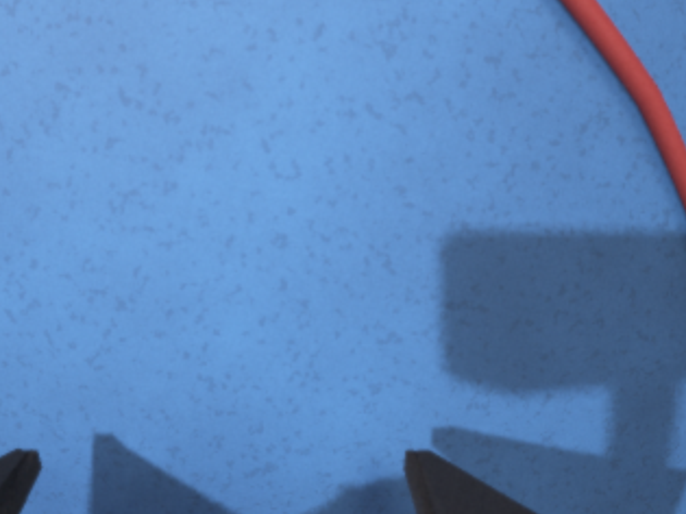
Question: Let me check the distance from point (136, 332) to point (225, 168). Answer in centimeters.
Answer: Estimated: 3.7 centimeters.

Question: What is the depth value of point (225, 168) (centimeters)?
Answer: The depth is 11.0 centimeters.

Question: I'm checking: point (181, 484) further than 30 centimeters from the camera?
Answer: no

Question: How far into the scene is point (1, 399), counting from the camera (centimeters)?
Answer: Somewhere near 11.8 centimeters.

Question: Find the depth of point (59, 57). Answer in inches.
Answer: 3.9 inches from the camera.

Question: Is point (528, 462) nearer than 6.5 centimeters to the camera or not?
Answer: no

